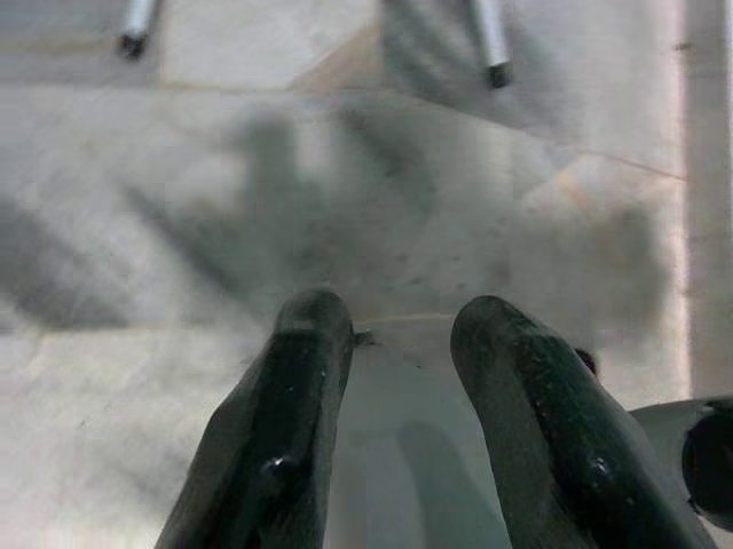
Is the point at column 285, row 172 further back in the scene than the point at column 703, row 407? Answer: Yes
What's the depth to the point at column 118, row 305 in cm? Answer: Roughly 60.1 cm
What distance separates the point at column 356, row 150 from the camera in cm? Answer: Roughly 64.4 cm
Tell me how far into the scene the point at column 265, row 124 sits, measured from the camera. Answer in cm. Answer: Roughly 63.2 cm
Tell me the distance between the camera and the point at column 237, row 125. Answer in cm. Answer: Roughly 62.9 cm
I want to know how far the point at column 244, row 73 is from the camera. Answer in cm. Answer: Roughly 63.4 cm
